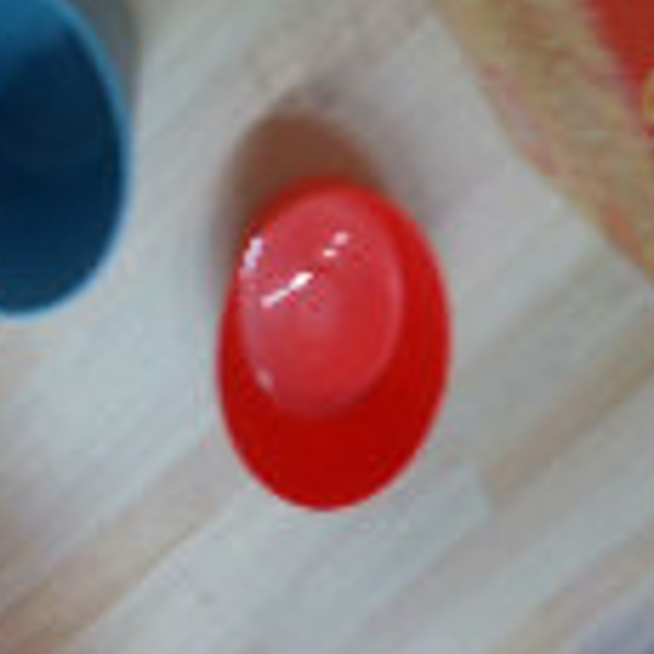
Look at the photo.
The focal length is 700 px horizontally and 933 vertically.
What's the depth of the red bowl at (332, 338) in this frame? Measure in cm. 37.0 cm or so.
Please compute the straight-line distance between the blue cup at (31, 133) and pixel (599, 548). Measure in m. Estimated: 0.375 m.
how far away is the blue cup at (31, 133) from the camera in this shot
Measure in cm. The blue cup at (31, 133) sits about 31.7 cm away.
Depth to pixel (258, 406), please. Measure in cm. Roughly 36.0 cm from the viewpoint.
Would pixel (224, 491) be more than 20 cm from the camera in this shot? Yes
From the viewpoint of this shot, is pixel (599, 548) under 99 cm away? Yes
